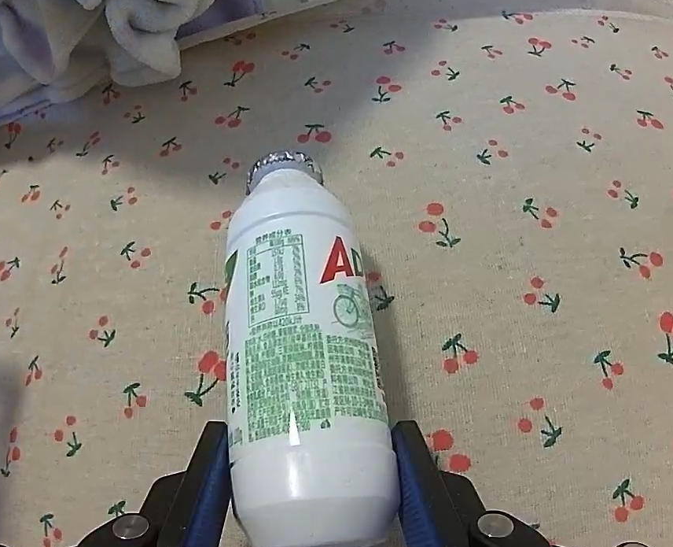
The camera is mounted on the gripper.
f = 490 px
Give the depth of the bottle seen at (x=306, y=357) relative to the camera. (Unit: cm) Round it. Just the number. 10
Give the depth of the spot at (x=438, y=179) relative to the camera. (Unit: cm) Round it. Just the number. 17
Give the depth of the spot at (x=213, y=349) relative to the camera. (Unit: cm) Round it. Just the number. 15
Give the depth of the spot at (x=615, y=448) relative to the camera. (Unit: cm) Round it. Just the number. 12
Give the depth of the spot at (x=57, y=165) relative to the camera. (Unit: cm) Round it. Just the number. 22
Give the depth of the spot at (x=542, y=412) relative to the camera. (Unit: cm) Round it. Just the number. 13
